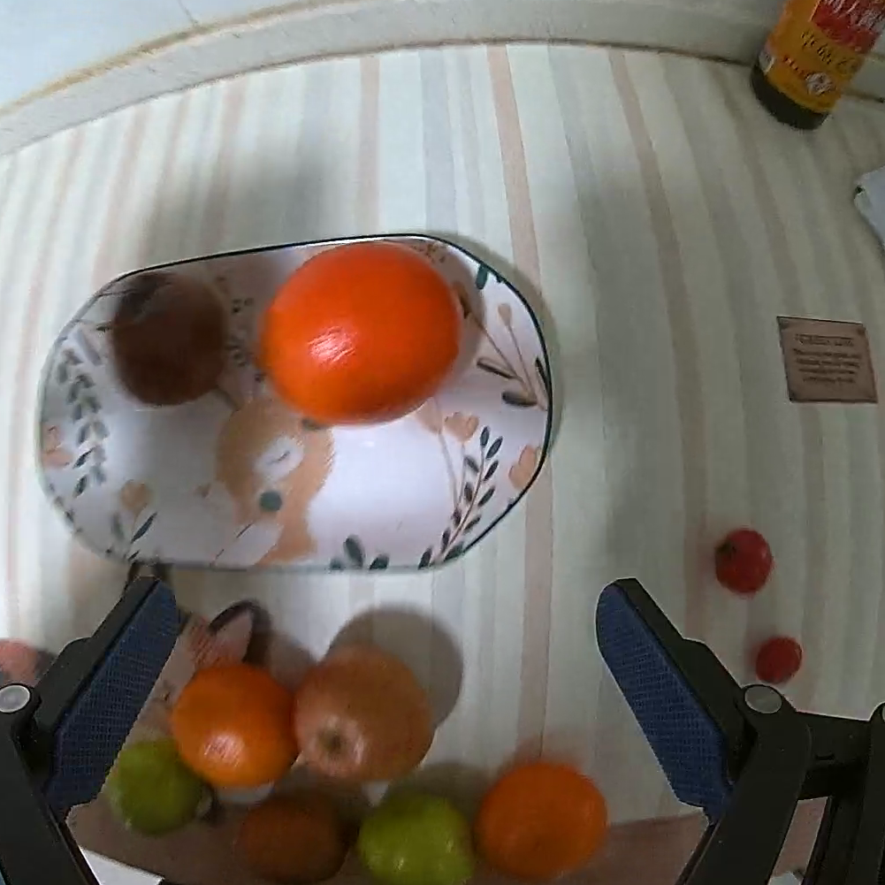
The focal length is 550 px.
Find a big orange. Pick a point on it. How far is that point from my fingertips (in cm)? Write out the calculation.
Where the fingertips would meet: at (388, 582), depth ≈ 12.9 cm
Big orange: at (362, 331), depth ≈ 19.8 cm
Ahead = object depth − fingertip depth = 19.8 − 12.9 = 6.9 cm
Right of the fingertips ≈ -0.9 cm
Down from the fingertips ≈ -7.3 cm
Total distance = √(ahead² + right² + down²) = √(6.9² + (-0.9)² + (-7.3)²) = 10.1 cm
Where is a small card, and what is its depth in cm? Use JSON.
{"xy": [827, 362], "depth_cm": 23.5}
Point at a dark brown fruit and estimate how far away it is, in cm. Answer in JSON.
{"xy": [168, 340], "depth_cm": 22.8}
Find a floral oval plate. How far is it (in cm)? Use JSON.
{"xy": [389, 522], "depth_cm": 25.1}
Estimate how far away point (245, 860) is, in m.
0.204
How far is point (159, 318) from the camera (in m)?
0.225
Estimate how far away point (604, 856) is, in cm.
21.6
